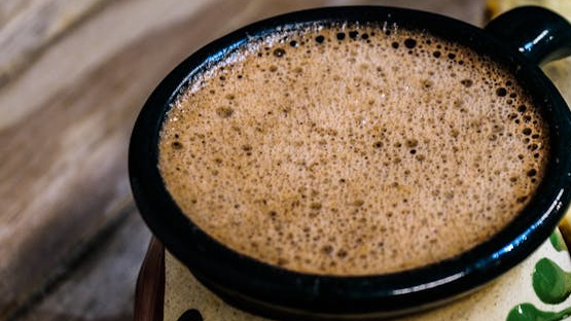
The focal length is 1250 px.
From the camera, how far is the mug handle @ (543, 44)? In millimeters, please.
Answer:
260 millimeters
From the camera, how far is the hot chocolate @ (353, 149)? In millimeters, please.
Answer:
242 millimeters
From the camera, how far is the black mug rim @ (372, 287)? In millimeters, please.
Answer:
212 millimeters
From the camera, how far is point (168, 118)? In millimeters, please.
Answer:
244 millimeters
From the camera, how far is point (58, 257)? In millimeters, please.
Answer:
348 millimeters
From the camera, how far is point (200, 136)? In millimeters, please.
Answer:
243 millimeters
